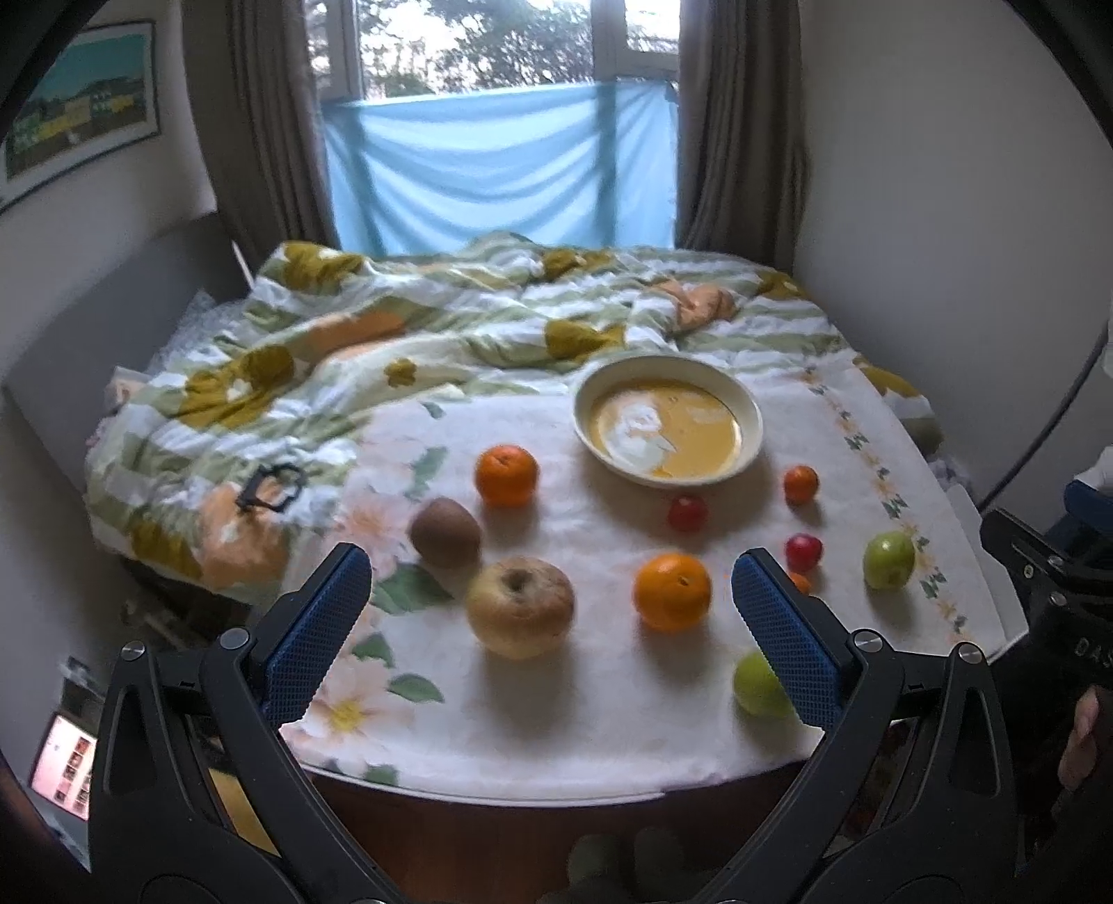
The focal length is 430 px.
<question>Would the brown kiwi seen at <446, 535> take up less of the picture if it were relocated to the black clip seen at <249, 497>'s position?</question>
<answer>yes</answer>
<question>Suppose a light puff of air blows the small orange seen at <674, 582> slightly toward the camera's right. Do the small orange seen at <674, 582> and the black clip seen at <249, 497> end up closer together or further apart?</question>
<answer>further apart</answer>
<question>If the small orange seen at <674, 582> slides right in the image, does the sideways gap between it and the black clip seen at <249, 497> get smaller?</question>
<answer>no</answer>
